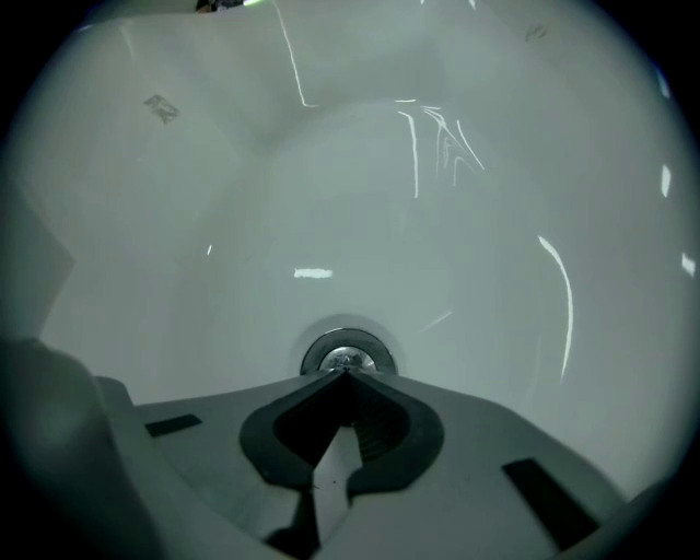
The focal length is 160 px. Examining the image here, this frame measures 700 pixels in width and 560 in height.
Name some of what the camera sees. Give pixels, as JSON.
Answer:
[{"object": "drain stopper", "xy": [345, 352]}]

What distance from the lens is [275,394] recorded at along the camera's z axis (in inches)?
2.70

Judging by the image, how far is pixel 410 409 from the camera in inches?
2.27

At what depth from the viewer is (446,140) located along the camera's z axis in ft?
0.777
